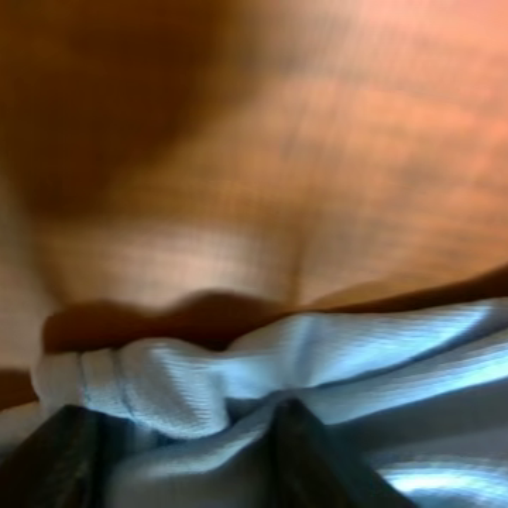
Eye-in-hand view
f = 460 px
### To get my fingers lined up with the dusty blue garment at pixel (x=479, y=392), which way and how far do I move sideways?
5.9 cm right

